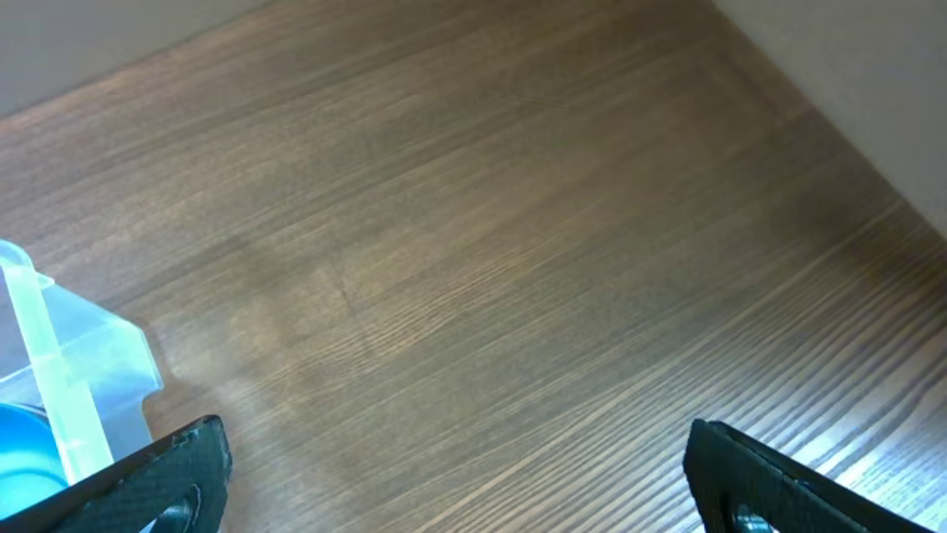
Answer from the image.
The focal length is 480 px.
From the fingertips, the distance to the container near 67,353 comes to 0.293 metres.
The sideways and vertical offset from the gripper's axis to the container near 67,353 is 0.233 metres left and 0.089 metres down.
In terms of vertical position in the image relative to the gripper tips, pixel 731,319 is further up.
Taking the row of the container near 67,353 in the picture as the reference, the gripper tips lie below it.
